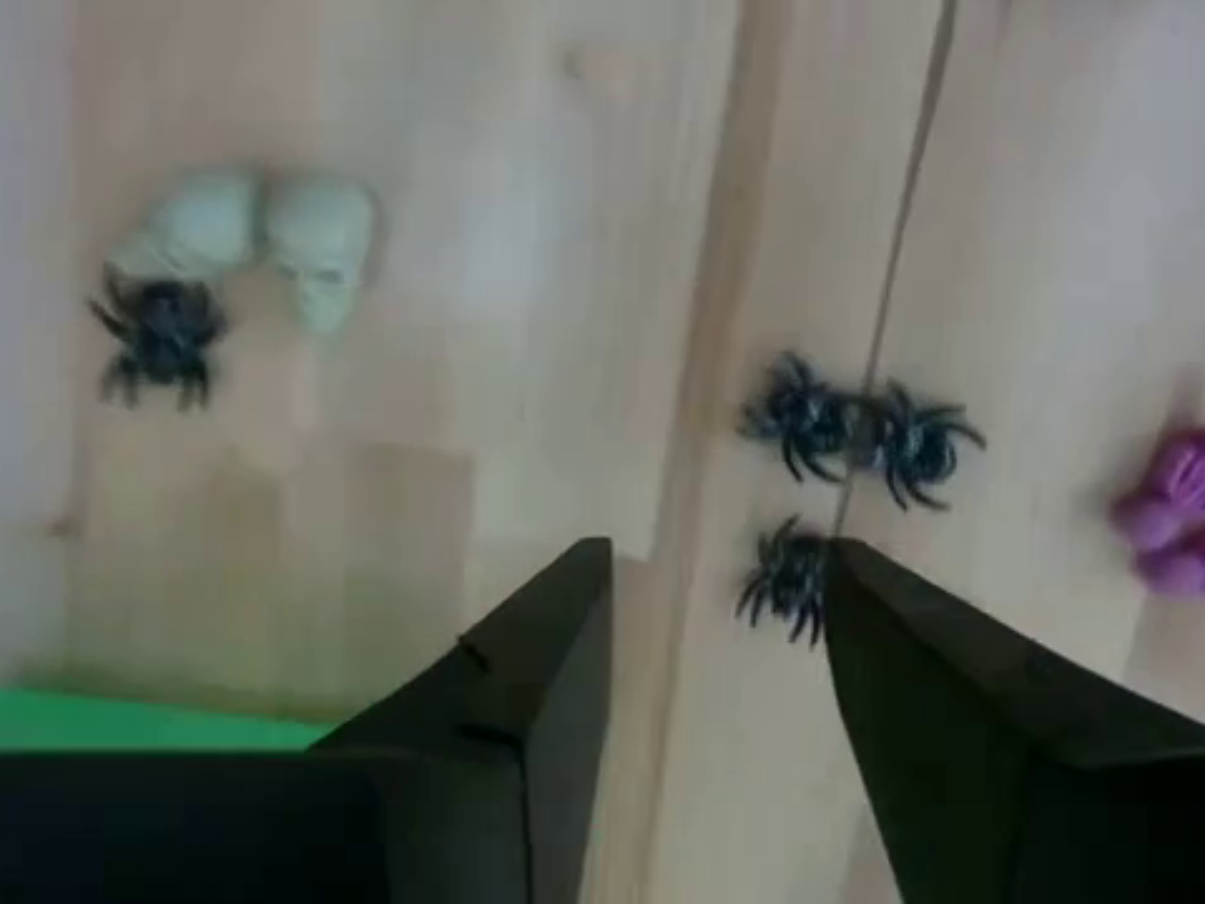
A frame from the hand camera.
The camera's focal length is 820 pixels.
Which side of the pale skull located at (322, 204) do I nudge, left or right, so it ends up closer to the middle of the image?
Left.
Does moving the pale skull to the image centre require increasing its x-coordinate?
Yes.
